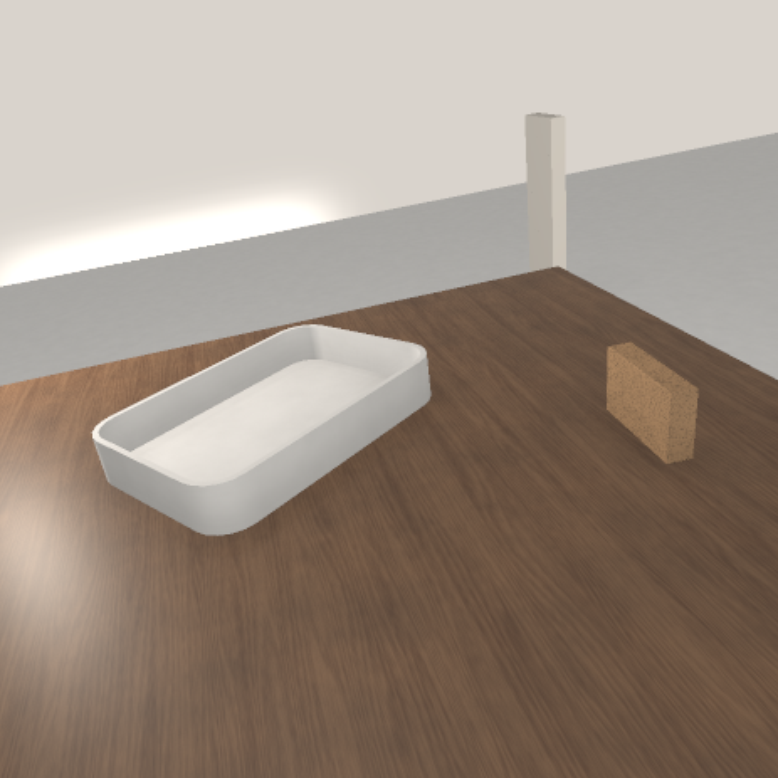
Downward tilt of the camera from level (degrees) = 26°
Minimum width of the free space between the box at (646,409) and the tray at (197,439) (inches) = 6.7 inches
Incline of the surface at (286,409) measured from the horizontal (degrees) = 0°
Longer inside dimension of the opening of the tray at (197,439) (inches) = 11.2 inches
